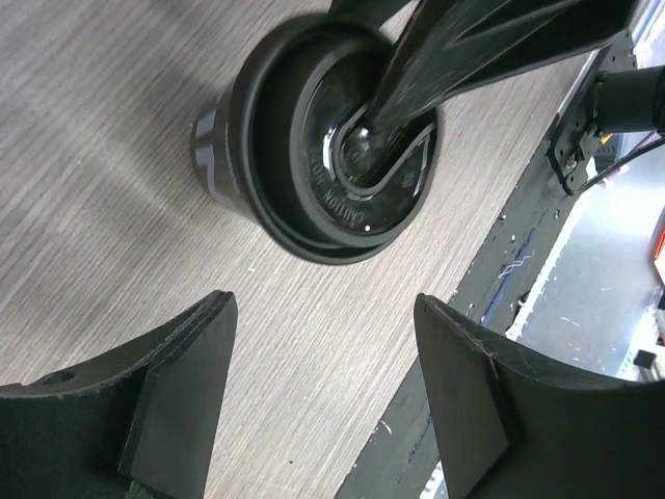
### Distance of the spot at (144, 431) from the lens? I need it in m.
0.076

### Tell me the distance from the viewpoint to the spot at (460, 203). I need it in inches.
13.6

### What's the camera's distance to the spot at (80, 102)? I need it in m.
0.178

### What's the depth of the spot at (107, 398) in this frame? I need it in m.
0.064

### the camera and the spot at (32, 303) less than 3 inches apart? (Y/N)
N

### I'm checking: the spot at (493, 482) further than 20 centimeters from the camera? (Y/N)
N

